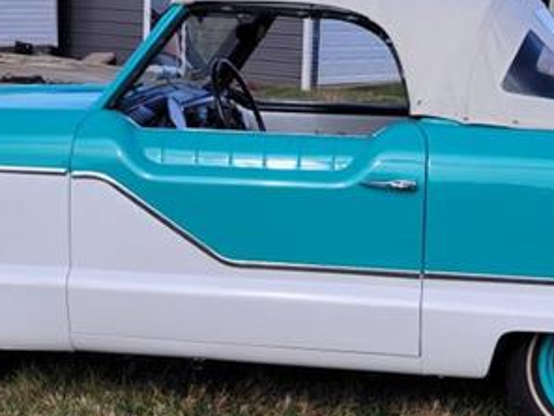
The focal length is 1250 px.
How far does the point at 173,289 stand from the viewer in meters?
4.06

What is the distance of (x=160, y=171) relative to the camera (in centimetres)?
405

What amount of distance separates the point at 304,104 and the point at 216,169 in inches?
52.2

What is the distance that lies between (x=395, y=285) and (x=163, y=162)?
0.85 meters

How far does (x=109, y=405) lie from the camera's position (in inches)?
169

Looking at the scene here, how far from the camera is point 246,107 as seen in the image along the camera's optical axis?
16.6 feet

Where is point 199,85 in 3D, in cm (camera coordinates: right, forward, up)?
(-29, 477, 46)

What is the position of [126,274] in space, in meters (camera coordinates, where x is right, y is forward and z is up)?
(-0.49, 4.11, -0.22)

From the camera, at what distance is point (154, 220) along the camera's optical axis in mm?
4064

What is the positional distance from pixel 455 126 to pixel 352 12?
0.55 metres

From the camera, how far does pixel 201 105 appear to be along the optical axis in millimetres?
4750

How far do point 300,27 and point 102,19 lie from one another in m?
8.74

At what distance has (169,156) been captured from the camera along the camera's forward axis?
407cm

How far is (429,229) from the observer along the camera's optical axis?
152 inches

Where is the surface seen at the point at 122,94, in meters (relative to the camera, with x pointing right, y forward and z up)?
(-0.53, 4.31, 0.39)

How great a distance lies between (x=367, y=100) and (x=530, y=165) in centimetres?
169

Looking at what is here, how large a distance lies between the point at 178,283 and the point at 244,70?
1.30 m

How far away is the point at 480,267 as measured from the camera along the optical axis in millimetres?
3868
